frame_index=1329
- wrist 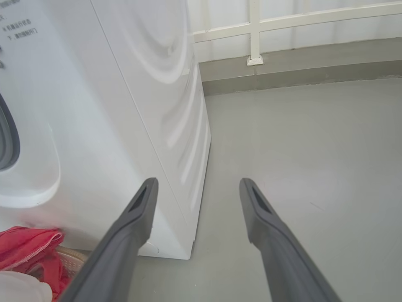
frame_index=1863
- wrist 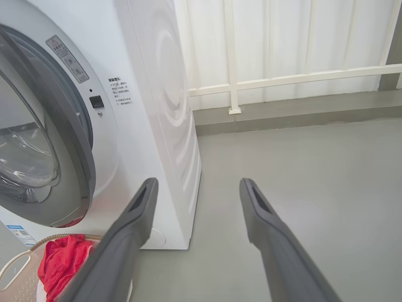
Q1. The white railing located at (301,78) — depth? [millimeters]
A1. 1223 mm.

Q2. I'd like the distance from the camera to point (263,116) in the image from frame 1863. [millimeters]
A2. 1240 mm.

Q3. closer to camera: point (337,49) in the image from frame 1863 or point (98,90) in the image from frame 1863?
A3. Point (98,90) in the image from frame 1863.

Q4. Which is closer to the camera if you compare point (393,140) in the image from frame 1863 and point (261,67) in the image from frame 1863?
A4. Point (393,140) in the image from frame 1863.

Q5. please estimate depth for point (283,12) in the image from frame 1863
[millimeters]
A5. 1132 mm.

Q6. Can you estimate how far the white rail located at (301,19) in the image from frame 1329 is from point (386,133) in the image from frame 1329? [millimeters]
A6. 598 mm.

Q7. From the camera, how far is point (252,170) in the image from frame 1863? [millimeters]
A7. 921 mm.

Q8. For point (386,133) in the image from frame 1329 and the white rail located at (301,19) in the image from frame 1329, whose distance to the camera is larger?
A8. The white rail located at (301,19) in the image from frame 1329.

